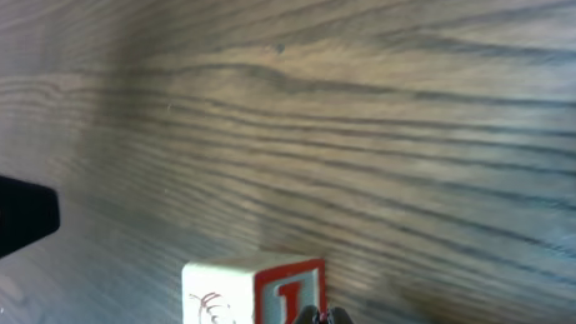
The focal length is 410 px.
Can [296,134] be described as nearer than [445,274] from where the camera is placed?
No

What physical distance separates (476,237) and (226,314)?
0.07m

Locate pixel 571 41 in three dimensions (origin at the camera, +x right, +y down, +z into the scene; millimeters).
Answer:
(59, -25, 81)

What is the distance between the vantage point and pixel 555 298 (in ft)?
0.26

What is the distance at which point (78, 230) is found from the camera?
24.7cm

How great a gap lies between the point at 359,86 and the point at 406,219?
1.58 inches

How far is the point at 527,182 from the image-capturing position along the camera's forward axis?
85 millimetres

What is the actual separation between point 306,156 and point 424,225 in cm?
4.4

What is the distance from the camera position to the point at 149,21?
0.20 m

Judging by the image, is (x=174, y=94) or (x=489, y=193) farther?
(x=174, y=94)

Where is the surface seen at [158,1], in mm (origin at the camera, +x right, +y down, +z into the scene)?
(-60, -74, 196)

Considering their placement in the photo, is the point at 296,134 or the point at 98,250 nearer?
the point at 296,134

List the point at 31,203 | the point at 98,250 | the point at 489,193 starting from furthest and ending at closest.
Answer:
the point at 98,250
the point at 31,203
the point at 489,193

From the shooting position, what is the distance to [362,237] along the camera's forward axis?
0.11 metres

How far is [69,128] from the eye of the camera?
262mm

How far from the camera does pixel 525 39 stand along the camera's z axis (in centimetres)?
8.7

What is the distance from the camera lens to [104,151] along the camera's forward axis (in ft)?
0.75

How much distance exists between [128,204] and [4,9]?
0.27 metres

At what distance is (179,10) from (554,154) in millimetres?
158

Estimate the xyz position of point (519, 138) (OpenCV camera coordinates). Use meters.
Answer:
(0.052, -0.005, 0.087)

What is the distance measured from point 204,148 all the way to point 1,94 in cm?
29.3

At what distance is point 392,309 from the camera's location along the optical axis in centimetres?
10.6

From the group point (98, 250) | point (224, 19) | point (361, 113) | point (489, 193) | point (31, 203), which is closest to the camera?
point (489, 193)
